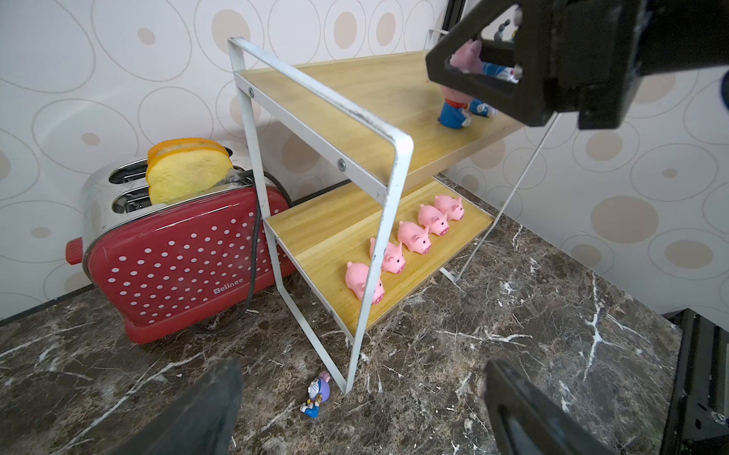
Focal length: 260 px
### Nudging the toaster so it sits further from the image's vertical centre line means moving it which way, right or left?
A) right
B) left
B

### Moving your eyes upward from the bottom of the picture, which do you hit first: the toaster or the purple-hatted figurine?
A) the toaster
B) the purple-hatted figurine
B

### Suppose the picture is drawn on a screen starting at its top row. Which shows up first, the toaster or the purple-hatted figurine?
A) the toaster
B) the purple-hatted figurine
A

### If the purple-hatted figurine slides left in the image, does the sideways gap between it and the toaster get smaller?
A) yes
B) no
A

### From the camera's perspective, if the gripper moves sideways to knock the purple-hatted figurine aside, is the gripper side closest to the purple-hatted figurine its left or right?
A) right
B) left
B

